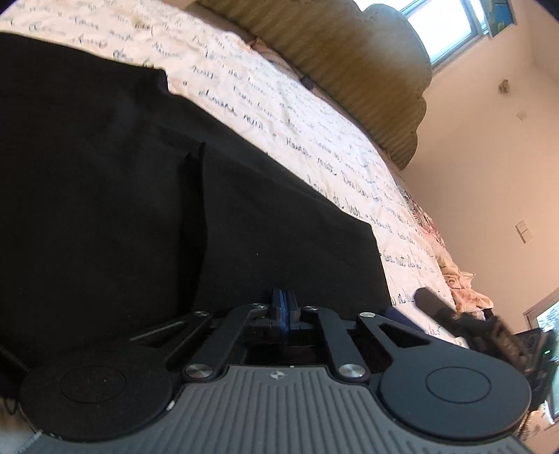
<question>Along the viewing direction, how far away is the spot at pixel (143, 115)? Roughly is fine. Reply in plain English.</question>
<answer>Its depth is about 15 cm.</answer>
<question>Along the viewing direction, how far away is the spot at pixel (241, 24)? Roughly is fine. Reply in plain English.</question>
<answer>Its depth is about 100 cm.</answer>
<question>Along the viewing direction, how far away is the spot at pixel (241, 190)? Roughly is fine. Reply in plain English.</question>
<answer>Its depth is about 18 cm.</answer>
